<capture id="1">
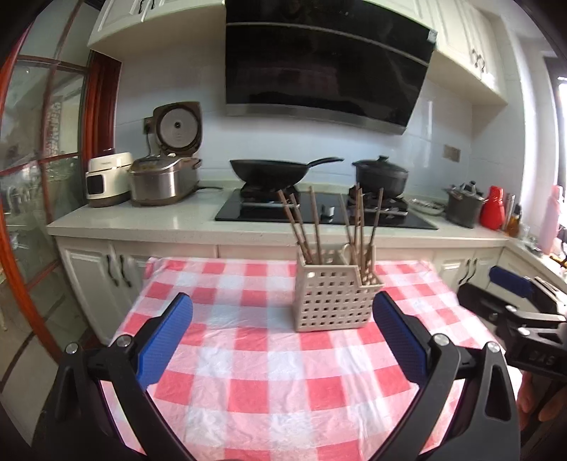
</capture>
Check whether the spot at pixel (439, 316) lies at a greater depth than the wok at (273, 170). No
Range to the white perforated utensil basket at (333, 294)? 33.8 centimetres
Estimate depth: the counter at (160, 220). 60.5 centimetres
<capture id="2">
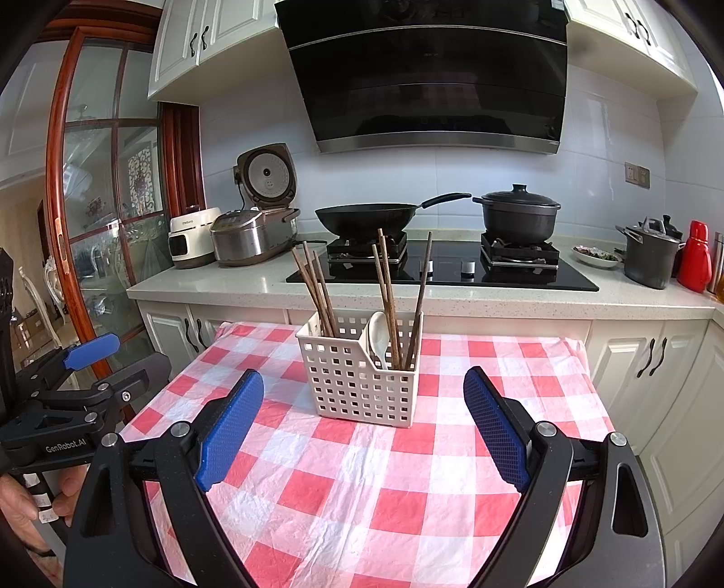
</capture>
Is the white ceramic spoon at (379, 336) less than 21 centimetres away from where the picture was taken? No
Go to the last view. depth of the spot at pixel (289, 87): 94.0 centimetres
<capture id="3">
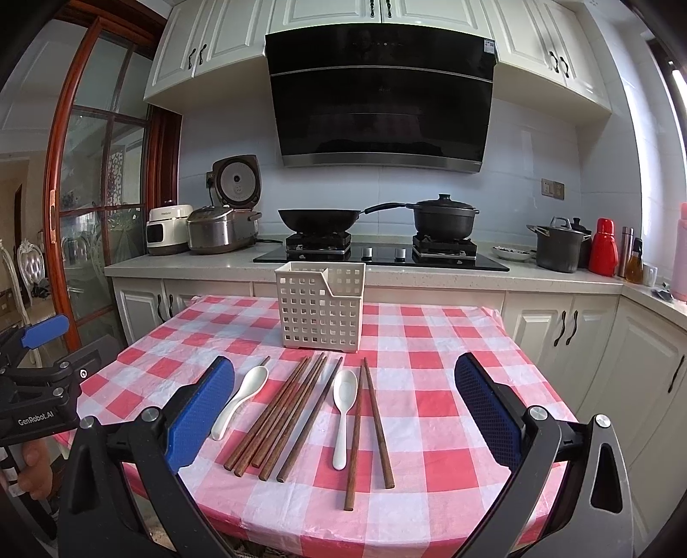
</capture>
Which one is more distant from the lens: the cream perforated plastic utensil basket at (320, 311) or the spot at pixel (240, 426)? The cream perforated plastic utensil basket at (320, 311)
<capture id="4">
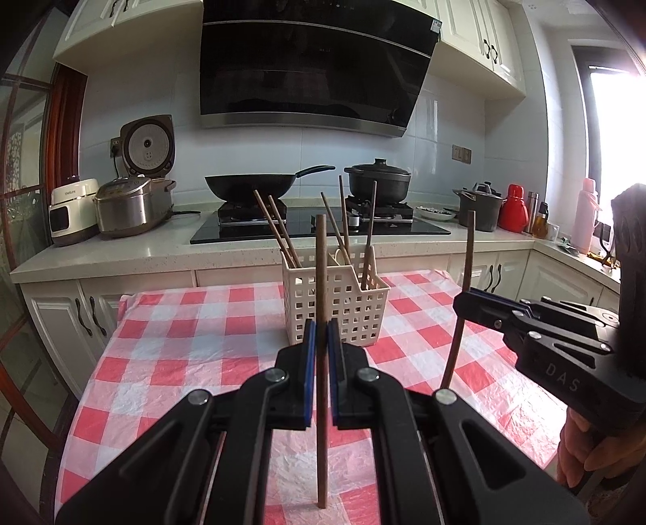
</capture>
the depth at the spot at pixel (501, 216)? 101.9 centimetres
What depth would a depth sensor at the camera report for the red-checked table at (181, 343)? 36.3 centimetres
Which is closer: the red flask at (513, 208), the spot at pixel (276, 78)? The spot at pixel (276, 78)
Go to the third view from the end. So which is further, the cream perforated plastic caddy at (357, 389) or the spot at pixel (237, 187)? The spot at pixel (237, 187)
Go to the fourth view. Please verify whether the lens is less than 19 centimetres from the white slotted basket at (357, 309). No
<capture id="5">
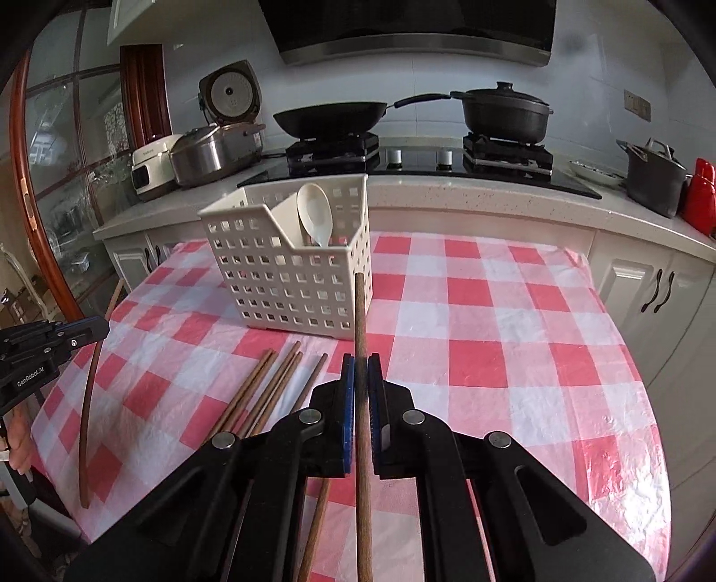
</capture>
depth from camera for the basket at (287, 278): 25.0 centimetres
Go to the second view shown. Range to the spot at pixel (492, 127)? 75.0 centimetres
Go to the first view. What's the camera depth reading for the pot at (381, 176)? 75.1 centimetres
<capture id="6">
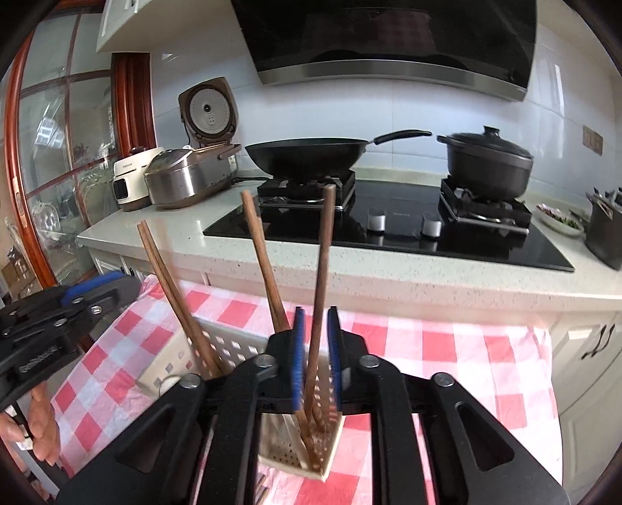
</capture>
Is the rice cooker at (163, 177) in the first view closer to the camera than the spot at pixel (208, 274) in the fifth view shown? No
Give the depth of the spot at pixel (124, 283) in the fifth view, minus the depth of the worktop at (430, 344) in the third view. 34.7 centimetres
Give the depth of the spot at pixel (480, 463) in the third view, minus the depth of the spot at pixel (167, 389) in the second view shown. -23.5 centimetres
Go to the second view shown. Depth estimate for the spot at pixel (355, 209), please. 93.5 centimetres
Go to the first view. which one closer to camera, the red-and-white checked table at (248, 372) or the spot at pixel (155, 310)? The red-and-white checked table at (248, 372)
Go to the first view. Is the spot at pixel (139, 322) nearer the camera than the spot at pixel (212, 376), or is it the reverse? The spot at pixel (212, 376)
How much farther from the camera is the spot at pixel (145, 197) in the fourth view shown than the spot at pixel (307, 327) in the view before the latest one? 34.8 centimetres
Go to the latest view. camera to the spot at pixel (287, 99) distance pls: 75.4 centimetres
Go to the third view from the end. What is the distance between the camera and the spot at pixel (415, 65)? 73.6 centimetres
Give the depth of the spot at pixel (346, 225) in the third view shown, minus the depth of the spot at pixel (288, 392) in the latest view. 86.6 centimetres
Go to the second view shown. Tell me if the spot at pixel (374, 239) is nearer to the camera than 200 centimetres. Yes
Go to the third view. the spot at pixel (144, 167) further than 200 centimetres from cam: No
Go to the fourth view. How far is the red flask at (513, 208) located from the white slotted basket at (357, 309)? 112.5 centimetres
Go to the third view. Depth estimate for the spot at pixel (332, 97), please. 87.6 centimetres
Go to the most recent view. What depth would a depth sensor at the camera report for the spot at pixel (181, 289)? 47.0 centimetres
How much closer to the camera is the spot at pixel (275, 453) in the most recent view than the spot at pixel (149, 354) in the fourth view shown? 12.9 centimetres
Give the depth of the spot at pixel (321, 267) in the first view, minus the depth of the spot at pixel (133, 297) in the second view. -52.7 centimetres
